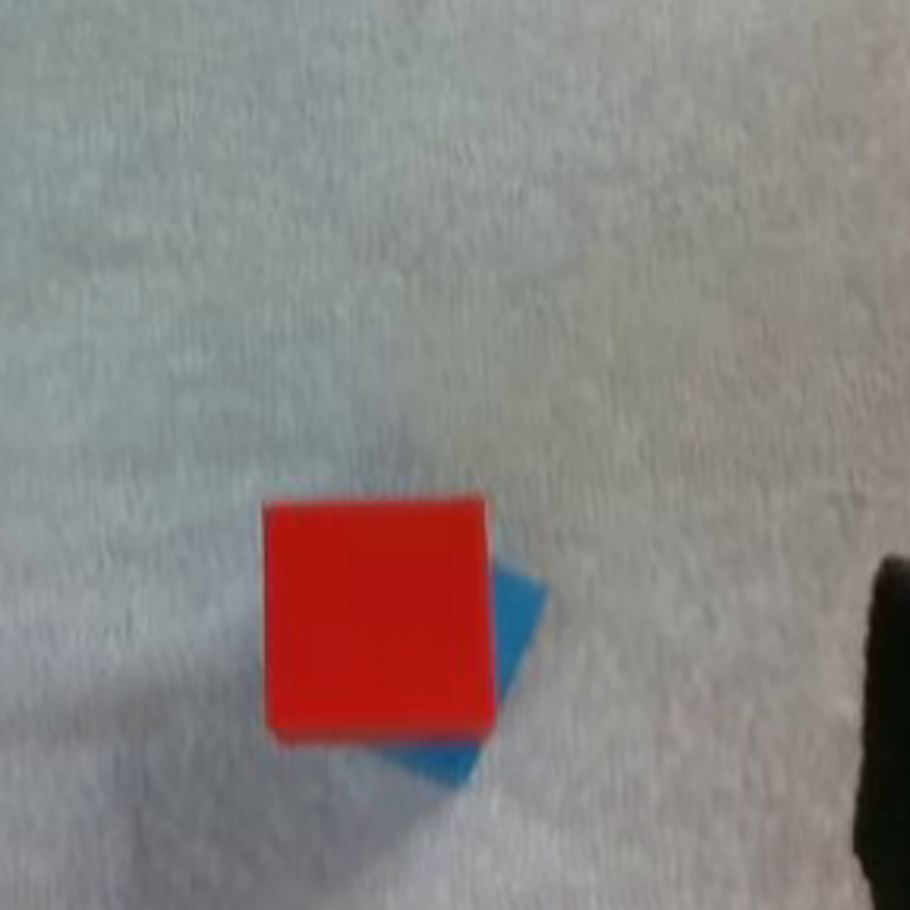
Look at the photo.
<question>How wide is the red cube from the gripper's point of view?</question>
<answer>~38 mm</answer>
